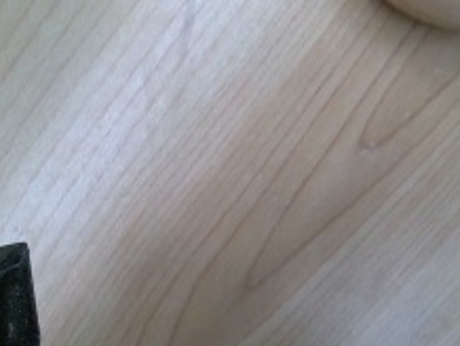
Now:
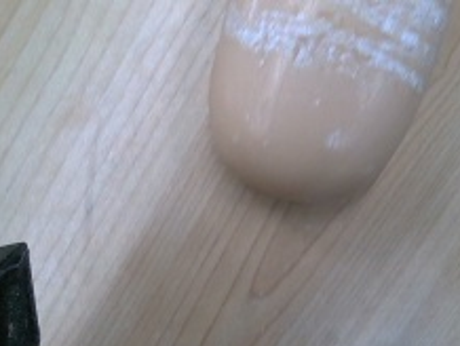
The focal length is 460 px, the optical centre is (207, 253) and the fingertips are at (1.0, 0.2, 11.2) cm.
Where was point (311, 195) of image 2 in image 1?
[456, 22]
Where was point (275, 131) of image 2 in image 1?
out of view
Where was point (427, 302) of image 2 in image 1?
out of view
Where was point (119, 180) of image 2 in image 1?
out of view
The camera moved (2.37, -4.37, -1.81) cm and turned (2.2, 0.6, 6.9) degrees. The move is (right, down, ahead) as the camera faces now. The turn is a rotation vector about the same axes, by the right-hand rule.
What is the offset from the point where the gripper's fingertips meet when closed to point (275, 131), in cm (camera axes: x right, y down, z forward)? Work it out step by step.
Match in image 1: out of view, so can't triangulate
Depth ≈ 11.7 cm
Right of the camera = (x − centre x) × depth / focal length = (275 − 207) × 11.7 / 460 = 1.7 cm
Down from the camera = (y − centre y) × depth / focal length = (131 − 253) × 11.7 / 460 = -3.1 cm
From the fingertips = (right, down, depth) − fingertips = (1.7, -3.1, 11.7) − (1.0, 0.2, 11.2) = (0.7, -3.3, 0.5) cm
Between the fingers? no
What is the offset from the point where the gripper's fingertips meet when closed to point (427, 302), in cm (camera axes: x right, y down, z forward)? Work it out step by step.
Match in image 1: out of view, so can't triangulate
Depth ≈ 14.7 cm
Right of the camera = (x − centre x) × depth / focal length = (427 − 207) × 14.7 / 460 = 7.0 cm
Down from the camera = (y − centre y) × depth / focal length = (302 − 253) × 14.7 / 460 = 1.6 cm
From the fingertips = (right, down, depth) − fingertips = (7.0, 1.6, 14.7) − (1.0, 0.2, 11.2) = (6.0, 1.4, 3.5) cm
Between the fingers? no
